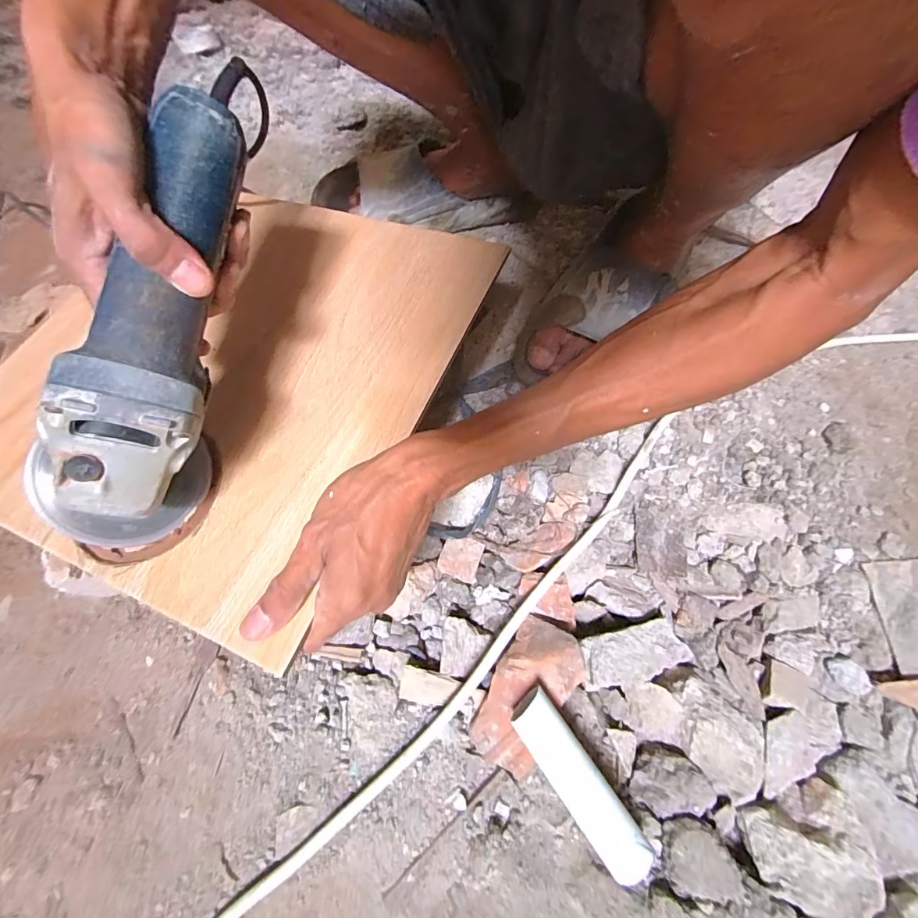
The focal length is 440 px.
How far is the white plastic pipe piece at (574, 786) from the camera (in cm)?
30.5
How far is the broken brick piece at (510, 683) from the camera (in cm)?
34.0
